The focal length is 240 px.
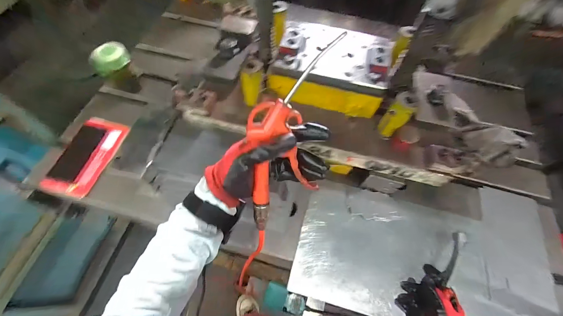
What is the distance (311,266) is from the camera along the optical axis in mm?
506

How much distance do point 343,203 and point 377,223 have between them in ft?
0.29

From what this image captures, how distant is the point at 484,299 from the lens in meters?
0.51

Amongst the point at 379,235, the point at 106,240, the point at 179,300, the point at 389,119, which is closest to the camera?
the point at 179,300

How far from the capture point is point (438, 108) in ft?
1.72

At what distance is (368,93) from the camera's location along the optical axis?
47.4cm

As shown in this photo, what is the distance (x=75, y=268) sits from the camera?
3.692 ft

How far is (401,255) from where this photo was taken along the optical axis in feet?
1.73

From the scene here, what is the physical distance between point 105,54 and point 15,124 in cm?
42.3

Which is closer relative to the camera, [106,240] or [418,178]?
[418,178]

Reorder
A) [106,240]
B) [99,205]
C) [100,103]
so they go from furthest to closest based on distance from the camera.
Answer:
[106,240] → [100,103] → [99,205]

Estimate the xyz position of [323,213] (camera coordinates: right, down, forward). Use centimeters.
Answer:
(9.7, 12.9, 55.8)

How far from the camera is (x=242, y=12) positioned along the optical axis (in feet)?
2.13

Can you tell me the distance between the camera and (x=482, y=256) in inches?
20.63

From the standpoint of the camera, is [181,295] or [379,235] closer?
[181,295]

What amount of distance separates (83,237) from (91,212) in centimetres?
11.8

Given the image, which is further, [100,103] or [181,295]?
[100,103]

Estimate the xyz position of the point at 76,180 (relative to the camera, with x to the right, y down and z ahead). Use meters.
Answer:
(-0.487, 0.055, 0.573)

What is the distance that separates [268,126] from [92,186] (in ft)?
1.75

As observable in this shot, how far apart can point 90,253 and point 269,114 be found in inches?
56.86

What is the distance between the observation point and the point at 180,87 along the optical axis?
498mm

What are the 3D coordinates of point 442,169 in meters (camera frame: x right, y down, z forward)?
(0.303, 0.022, 0.455)

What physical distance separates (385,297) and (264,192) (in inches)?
14.46
